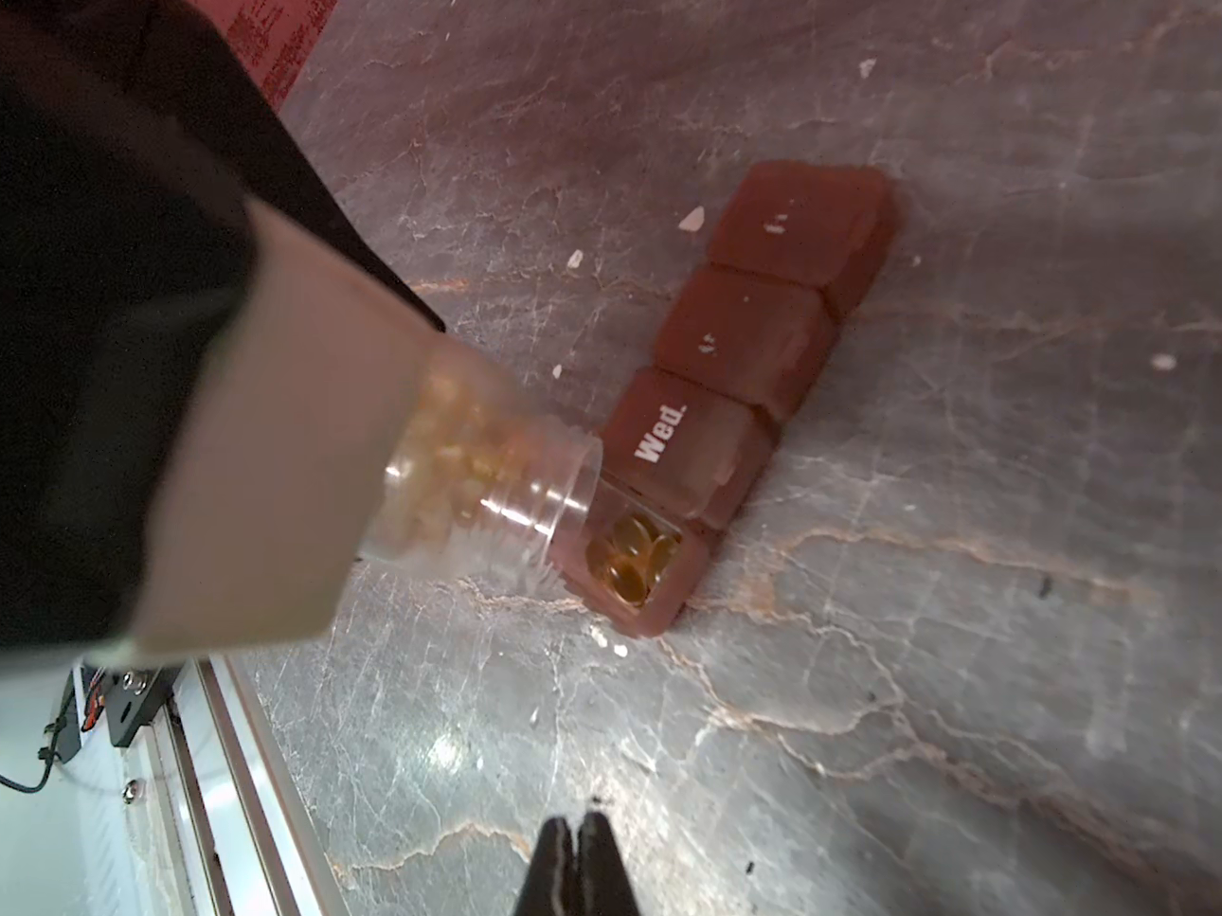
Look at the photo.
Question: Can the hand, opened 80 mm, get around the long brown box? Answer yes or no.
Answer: Yes

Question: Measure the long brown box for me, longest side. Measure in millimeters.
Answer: I'd guess 114 mm.

